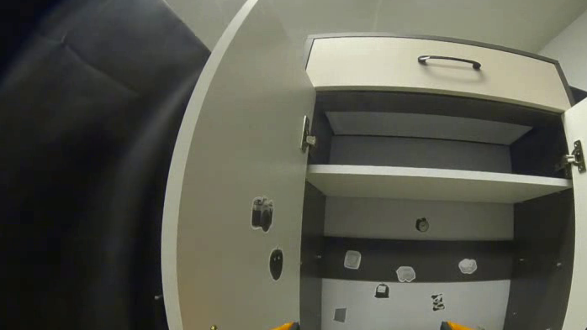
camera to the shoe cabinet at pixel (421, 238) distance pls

The depth is 55.6 cm.

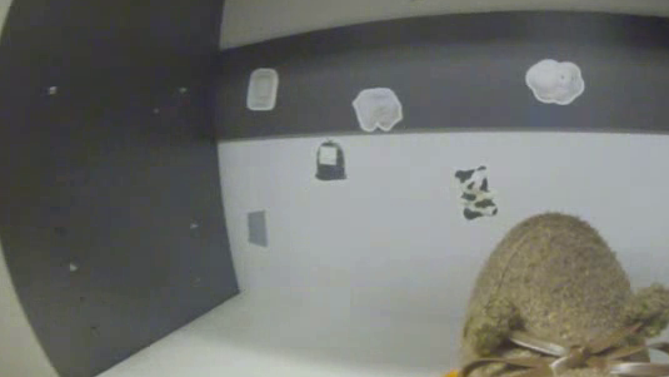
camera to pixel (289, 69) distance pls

The depth is 38.9 cm.

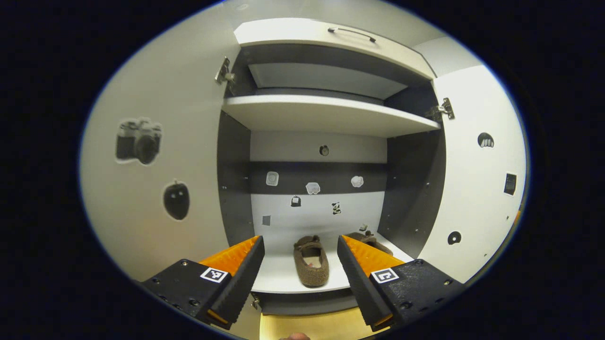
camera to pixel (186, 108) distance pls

The depth is 10.7 cm.

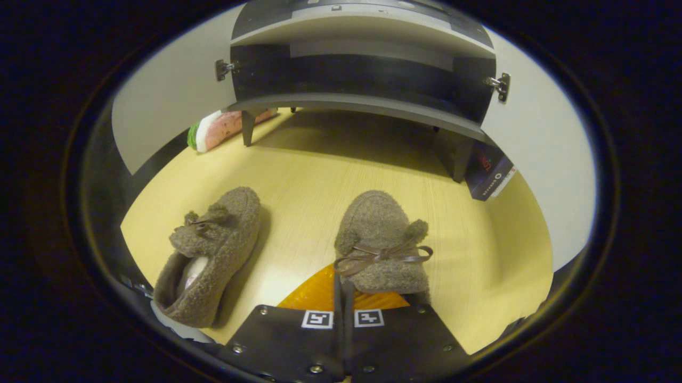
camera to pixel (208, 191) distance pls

The depth is 24.6 cm.

